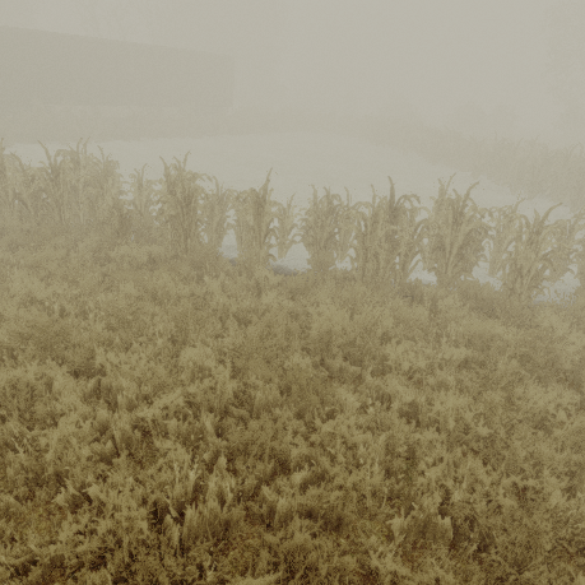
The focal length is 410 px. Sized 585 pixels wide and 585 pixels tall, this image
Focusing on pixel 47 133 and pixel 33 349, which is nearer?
pixel 33 349

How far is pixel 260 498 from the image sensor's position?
3.46m

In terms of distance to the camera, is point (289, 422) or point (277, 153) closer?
point (289, 422)

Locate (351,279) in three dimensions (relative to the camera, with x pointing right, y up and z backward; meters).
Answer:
(1.05, 0.23, -7.64)

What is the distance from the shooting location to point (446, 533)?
330 centimetres

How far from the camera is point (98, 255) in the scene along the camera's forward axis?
7630 mm

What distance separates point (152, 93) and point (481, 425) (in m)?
31.0

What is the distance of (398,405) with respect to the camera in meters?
4.62

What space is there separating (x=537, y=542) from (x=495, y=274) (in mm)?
6910

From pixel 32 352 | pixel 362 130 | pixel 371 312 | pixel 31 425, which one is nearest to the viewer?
pixel 31 425

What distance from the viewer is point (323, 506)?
3259 mm

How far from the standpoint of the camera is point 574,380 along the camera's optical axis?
18.7 ft

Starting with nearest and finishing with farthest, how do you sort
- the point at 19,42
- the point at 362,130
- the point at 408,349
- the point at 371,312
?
the point at 408,349 < the point at 371,312 < the point at 19,42 < the point at 362,130

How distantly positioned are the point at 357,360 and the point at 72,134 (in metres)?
23.8

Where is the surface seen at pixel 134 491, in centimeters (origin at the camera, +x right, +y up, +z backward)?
(-125, -157, -311)

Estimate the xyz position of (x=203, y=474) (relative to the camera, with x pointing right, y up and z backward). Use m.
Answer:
(-0.85, -1.71, -3.76)

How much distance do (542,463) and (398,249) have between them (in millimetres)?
3994

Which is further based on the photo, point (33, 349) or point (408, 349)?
point (408, 349)

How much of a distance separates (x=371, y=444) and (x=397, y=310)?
118 inches

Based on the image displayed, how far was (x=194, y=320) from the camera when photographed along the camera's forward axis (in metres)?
5.45

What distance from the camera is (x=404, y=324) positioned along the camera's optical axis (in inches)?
237
